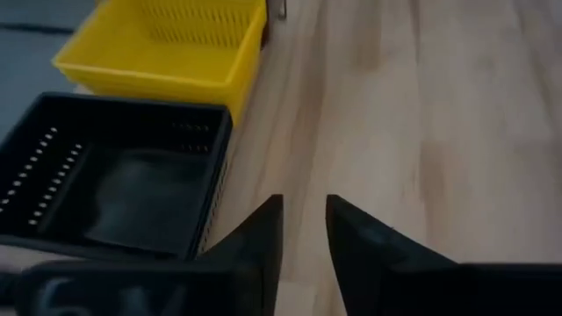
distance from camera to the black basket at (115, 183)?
11.1 in.

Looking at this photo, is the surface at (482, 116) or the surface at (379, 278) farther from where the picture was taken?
The surface at (482, 116).

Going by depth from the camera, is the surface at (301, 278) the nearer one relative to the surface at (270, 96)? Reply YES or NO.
YES.

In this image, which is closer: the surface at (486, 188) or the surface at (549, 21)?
The surface at (486, 188).

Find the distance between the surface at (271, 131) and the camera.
13.3 in.

